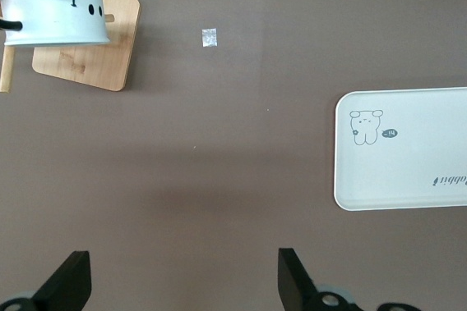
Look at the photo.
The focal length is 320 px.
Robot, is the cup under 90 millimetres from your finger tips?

no

